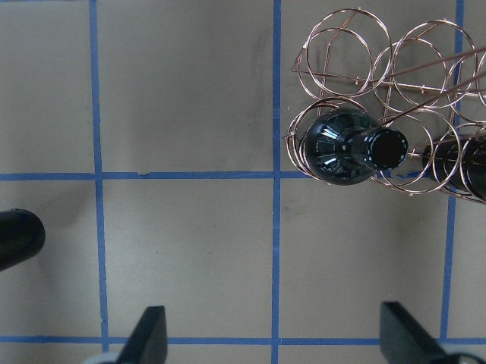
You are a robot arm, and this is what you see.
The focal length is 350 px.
distance gripper fingertips→the bottle at x=348, y=147, in cm? No need to be exact. Tell me briefly. Measured at the fingertips, my distance to the bottle at x=348, y=147 is 16 cm.
